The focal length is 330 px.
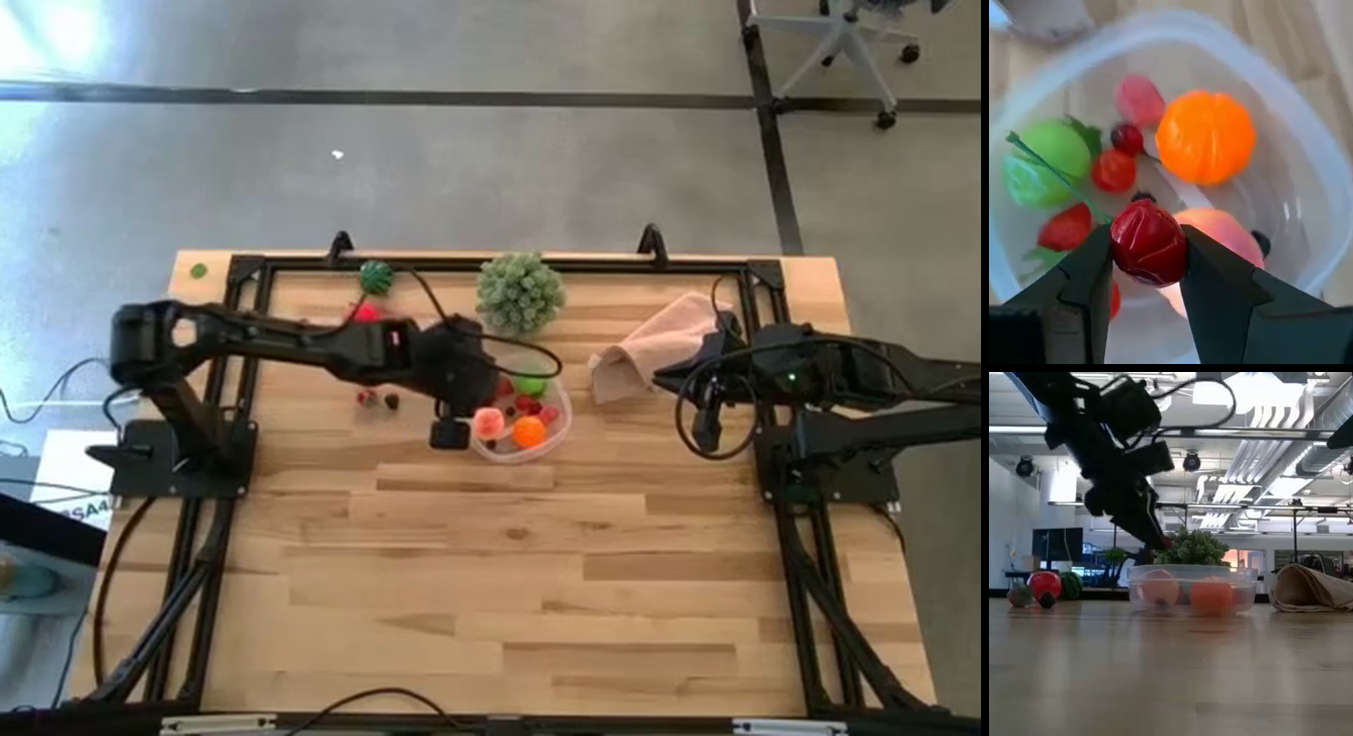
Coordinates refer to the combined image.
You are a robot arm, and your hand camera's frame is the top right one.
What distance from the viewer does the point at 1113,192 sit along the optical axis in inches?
7.77

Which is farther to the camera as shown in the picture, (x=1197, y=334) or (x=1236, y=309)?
(x=1197, y=334)

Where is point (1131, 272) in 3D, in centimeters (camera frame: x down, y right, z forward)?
(2.5, -1.1, 9.1)

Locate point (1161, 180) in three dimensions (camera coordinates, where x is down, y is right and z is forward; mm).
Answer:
(-1, -7, 201)

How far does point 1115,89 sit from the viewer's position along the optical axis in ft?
0.729

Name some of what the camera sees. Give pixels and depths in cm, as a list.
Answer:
- small red fruit (1148, 242): 8.9 cm

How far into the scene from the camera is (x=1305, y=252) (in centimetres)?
18.9

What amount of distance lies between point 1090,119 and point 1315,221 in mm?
151

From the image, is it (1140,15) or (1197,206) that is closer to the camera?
(1197,206)

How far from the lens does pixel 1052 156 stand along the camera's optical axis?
17.1 centimetres

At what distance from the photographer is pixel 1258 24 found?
0.231m

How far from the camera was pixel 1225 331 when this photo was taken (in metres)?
0.072

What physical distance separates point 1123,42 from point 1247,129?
11.9 cm

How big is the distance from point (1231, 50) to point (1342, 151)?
9.3 centimetres

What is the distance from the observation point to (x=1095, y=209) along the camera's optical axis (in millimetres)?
188

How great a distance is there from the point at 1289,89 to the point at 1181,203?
99 mm

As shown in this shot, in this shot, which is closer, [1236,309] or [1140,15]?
[1236,309]

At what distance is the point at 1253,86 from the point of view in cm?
21.9
